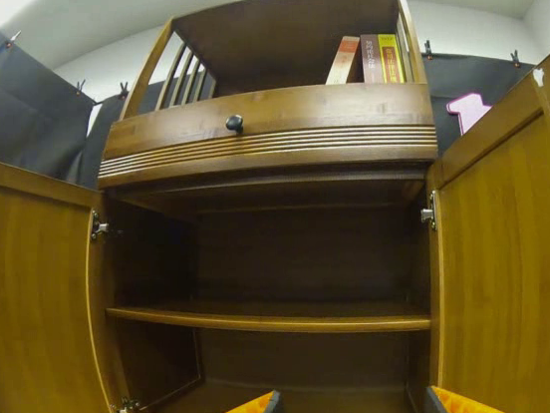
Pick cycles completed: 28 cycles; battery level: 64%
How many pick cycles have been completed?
28 cycles

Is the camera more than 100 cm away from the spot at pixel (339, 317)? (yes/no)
No.

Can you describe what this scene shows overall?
A brown wooden cabinet stands with both of its doors open, showing empty shelves inside. Above the doors is a drawer with a dark round knob, and a few books sit in the open section on top. Dark panels or sheets hang behind it against a pale wall.

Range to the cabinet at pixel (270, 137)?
Around 44.5 cm.

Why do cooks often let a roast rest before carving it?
Resting helps the meat hold on to its juices when it is cut.

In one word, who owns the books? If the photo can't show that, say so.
Unknown

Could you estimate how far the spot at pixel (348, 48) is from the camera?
Around 66.6 cm.

